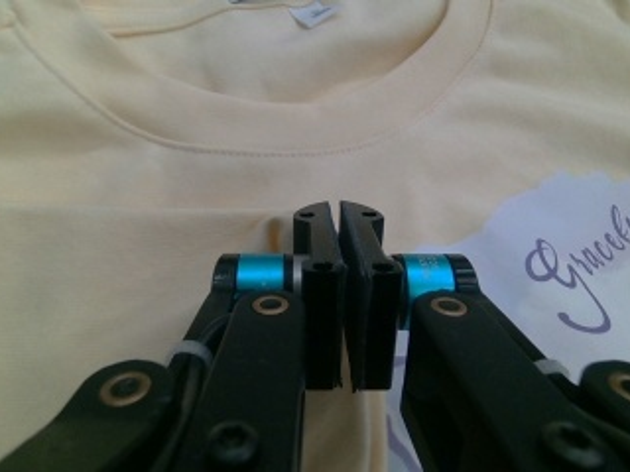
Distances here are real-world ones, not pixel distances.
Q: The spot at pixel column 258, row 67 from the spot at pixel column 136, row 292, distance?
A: 3.3 inches
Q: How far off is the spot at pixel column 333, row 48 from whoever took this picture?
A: 5.8 inches
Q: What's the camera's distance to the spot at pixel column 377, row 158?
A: 5.5 inches
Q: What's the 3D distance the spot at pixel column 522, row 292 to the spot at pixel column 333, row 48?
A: 3.9 inches
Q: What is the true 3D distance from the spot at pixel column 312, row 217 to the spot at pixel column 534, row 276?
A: 3.0 inches
